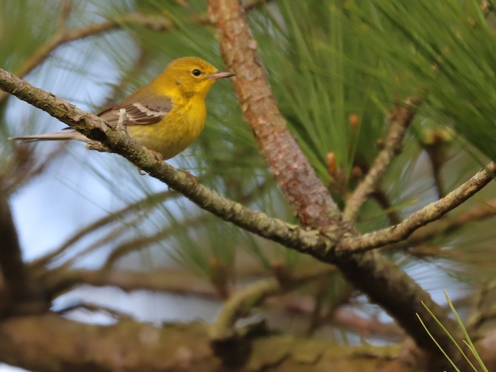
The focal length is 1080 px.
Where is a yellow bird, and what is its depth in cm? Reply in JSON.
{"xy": [160, 109], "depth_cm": 60.2}
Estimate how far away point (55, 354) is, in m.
0.611
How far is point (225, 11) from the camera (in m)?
0.497
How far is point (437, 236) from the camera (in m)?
0.592
